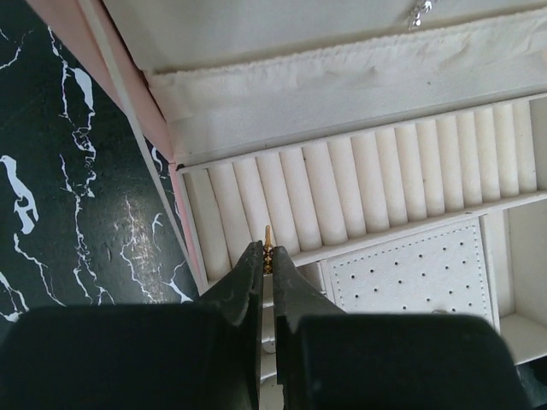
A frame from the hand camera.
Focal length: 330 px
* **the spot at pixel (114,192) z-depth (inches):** 9.1
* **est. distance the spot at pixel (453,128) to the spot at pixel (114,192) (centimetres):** 22.3
